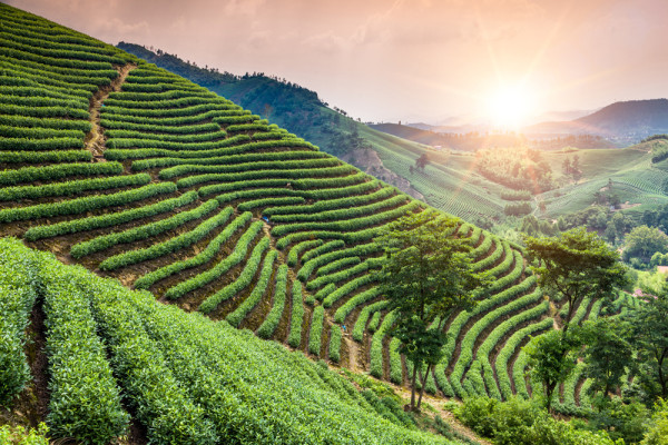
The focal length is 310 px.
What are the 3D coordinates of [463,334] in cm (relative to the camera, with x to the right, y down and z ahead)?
(1282, 1106, 3084)

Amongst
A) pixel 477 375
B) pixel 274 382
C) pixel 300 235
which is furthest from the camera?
pixel 300 235

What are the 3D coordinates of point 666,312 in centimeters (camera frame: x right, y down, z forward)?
(2281, 615, 2142)

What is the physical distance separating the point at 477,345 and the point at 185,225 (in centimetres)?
2884

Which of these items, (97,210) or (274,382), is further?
(97,210)

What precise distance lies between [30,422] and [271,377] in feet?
20.5

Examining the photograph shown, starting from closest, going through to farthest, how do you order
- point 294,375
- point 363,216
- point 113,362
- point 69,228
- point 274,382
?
1. point 113,362
2. point 274,382
3. point 294,375
4. point 69,228
5. point 363,216

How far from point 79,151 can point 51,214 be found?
25.7ft

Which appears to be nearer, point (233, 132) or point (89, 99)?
point (89, 99)

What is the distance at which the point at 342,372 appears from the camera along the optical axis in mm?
21453

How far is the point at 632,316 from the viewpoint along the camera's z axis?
77.3 feet

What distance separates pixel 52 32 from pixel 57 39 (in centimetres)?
210

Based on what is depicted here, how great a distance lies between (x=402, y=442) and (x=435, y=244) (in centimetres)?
961

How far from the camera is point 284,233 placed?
32.0 m

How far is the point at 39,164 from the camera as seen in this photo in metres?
22.3

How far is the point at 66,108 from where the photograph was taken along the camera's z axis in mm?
28422

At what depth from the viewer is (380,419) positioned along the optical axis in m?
13.0

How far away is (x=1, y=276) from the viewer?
849 centimetres

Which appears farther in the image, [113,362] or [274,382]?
[274,382]

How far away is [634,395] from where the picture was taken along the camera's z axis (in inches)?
981

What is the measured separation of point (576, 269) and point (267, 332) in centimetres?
2104

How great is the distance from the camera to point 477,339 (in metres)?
30.7

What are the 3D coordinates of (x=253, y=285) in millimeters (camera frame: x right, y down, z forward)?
(-6396, 4985, 24734)
